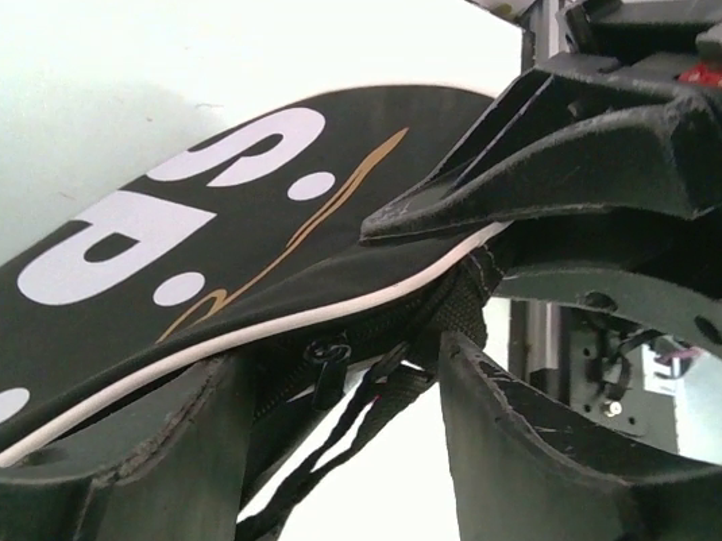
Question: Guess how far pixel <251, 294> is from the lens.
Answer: 17.6 cm

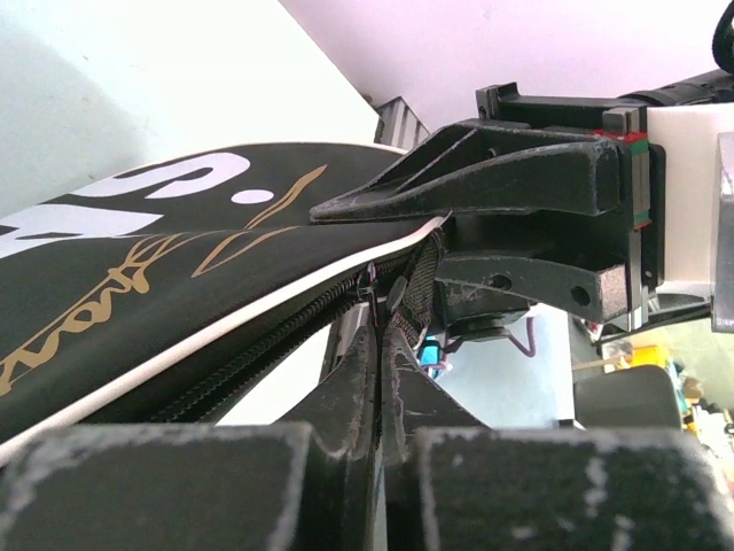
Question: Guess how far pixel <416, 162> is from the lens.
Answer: 21.8 cm

